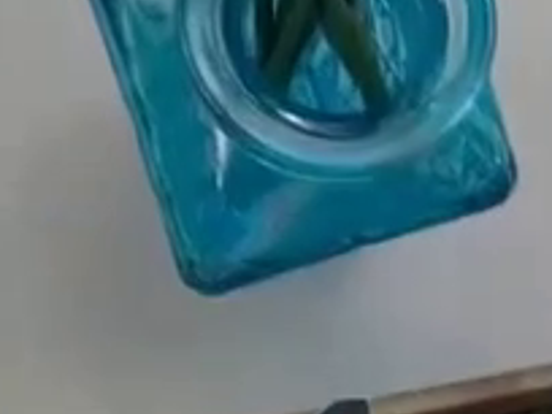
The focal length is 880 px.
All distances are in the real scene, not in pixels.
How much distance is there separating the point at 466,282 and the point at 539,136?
0.165 ft

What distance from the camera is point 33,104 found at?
25.3 centimetres

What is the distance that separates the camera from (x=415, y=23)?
146mm

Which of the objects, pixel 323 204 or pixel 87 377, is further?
pixel 87 377

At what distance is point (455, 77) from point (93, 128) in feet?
0.445

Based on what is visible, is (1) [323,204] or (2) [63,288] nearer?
(1) [323,204]

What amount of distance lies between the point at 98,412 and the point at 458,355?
105 mm

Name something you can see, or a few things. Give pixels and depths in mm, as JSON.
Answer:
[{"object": "blue vase", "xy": [304, 71], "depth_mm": 150}]

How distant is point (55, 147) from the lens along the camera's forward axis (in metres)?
0.252

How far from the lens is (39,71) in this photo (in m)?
0.254

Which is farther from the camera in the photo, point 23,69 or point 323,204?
point 23,69

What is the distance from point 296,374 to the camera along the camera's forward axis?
9.86 inches

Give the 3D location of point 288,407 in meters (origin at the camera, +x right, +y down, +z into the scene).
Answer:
(0.004, 0.058, 0.250)

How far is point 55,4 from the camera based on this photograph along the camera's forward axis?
0.838ft

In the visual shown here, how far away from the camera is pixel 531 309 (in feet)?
0.842

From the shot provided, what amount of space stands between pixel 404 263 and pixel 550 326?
5.0cm

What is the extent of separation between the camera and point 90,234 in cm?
25.1

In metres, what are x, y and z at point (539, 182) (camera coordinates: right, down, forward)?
(0.081, -0.008, 0.260)
